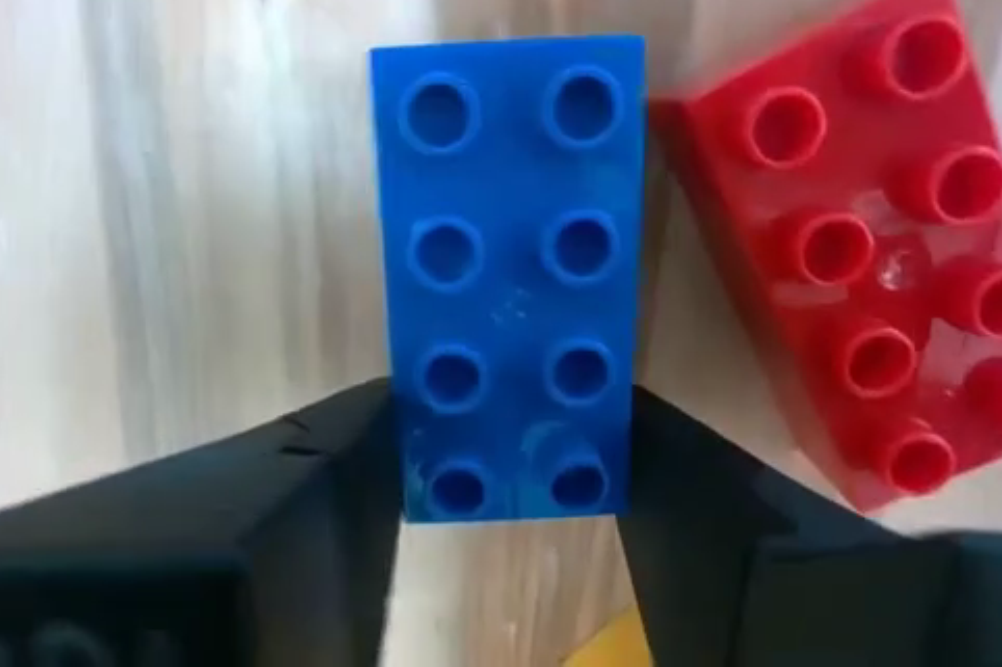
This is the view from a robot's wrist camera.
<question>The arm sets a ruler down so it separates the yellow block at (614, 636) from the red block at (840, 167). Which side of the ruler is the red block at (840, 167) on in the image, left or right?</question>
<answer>right</answer>
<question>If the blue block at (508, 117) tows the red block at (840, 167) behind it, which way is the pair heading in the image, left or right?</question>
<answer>left</answer>
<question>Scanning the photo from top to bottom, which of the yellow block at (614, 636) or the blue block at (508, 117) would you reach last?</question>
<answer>the yellow block</answer>
